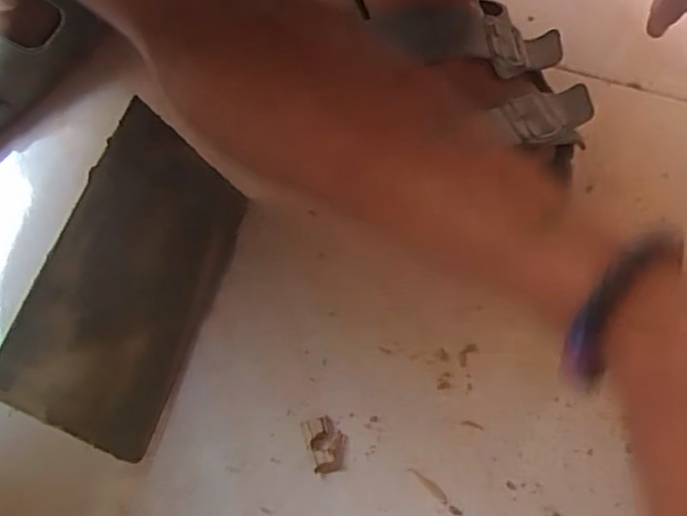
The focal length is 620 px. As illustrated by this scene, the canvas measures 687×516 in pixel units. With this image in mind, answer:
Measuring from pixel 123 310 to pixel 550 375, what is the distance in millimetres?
215

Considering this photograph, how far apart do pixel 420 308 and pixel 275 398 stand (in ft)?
0.304

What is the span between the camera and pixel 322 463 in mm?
285

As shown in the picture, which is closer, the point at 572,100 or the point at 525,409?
the point at 525,409

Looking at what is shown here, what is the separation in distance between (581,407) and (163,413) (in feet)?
0.671

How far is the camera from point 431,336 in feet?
1.085

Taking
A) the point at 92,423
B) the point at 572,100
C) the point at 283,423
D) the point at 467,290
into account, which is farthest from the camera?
the point at 572,100

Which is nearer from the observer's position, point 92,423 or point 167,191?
point 92,423

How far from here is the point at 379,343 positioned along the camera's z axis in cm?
32.7

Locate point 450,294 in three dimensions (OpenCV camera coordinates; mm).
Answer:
(58, 20, 343)

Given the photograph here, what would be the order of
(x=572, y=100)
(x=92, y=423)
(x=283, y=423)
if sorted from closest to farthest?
(x=92, y=423) → (x=283, y=423) → (x=572, y=100)

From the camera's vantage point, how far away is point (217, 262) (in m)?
0.348

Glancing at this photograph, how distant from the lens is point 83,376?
0.267 metres

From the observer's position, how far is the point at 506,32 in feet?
1.242

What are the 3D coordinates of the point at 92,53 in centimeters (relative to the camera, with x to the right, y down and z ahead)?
(-17.5, -14.2, 42.6)

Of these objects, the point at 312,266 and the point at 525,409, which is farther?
the point at 312,266

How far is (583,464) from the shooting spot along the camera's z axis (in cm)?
29.5

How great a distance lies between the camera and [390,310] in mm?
338

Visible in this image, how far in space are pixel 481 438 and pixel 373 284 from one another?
9.8cm

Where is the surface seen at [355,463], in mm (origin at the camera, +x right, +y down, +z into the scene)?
(6, 97, 292)

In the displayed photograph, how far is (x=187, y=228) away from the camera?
33.3 centimetres

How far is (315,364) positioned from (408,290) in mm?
67

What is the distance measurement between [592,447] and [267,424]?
155mm
